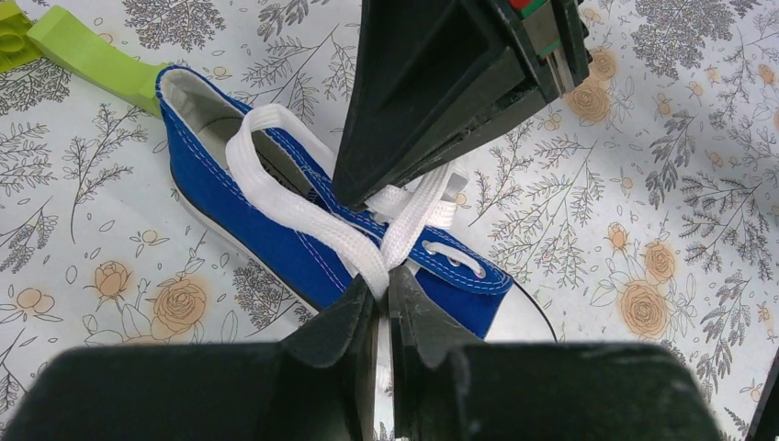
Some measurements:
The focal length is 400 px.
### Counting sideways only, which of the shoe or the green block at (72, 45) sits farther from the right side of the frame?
The green block

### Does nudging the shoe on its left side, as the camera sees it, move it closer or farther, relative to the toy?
Farther

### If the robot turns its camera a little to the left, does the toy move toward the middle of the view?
Yes

